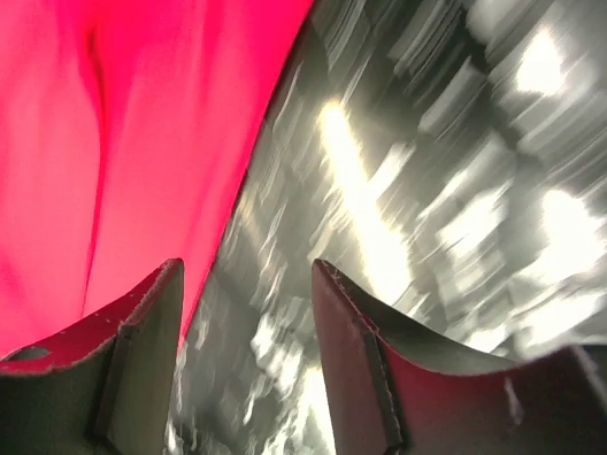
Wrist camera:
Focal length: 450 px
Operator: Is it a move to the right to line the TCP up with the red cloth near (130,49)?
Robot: No.
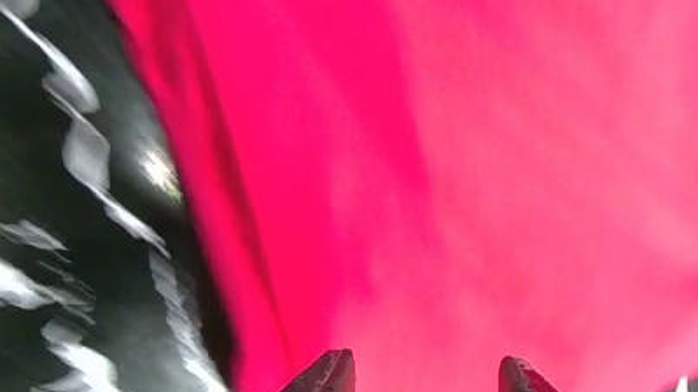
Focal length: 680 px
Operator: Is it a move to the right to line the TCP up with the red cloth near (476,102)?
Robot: Yes.
